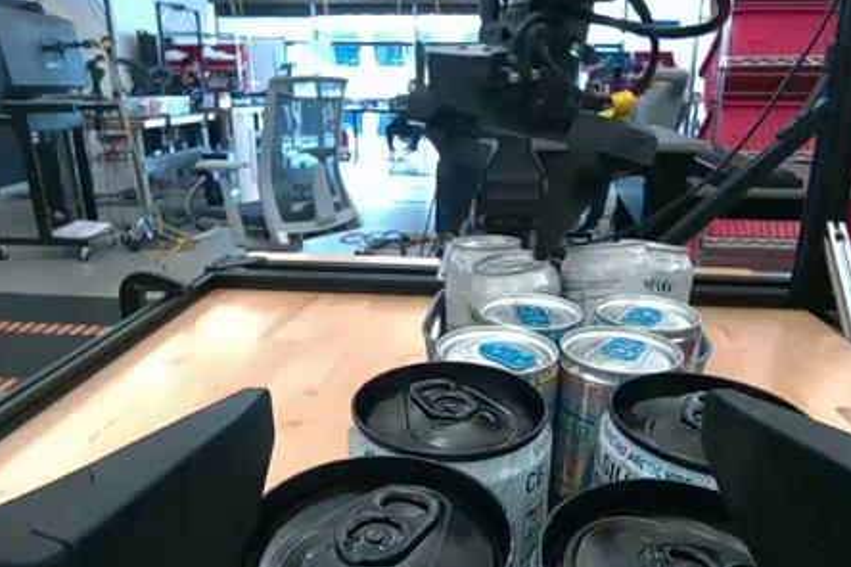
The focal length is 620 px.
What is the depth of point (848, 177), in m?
0.755
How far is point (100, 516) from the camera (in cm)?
6.3
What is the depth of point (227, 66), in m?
5.001
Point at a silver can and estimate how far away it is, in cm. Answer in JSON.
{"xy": [545, 315], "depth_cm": 31.3}
